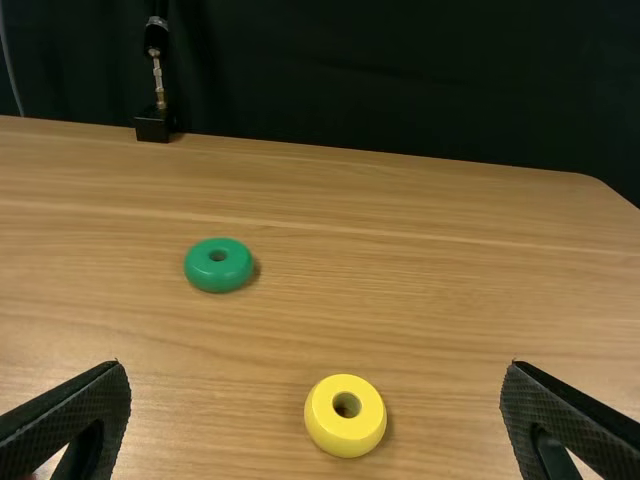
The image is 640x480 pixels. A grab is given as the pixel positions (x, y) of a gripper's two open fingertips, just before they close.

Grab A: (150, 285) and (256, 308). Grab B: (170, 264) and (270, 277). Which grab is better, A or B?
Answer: B

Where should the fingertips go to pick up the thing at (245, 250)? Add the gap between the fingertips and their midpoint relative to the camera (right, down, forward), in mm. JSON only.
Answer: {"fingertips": [[172, 274], [264, 268]], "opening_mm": 78, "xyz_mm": [-81, 26, 336]}

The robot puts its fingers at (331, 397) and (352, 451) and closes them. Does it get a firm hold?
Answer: No

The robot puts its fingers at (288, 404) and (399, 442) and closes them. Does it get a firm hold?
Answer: Yes

